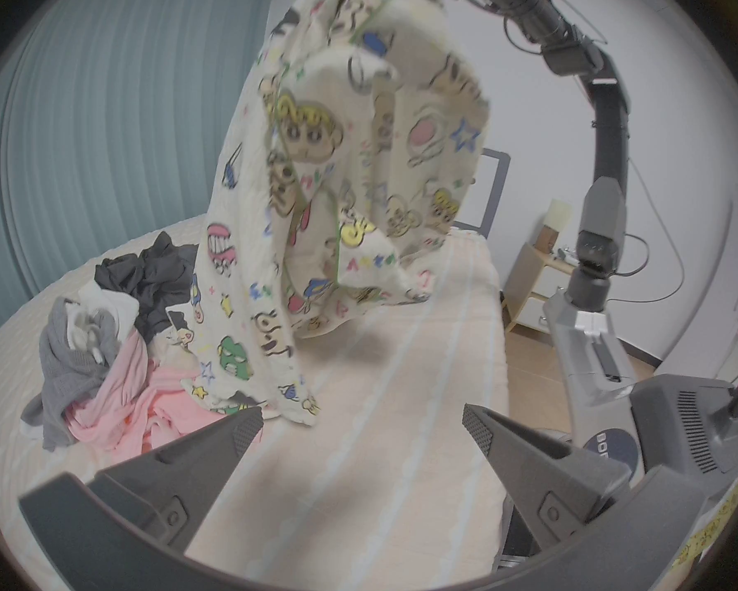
> Point [490, 232] and point [247, 487]: which one is nearer to the camera?
point [247, 487]
> Please estimate how far point [490, 232] lies from point [524, 220].
around 21.4 cm
> Could you work out the distance between point [334, 408] and point [526, 254]?
around 126.5 cm
> Give the depth of point [524, 220] relative to the camera.
around 100.5 cm
> Distance of point [400, 323] relative to point [552, 269]?
around 93.9 cm
> Which of point [526, 254] and point [552, 269] is at the greater distance from the camera?
point [526, 254]
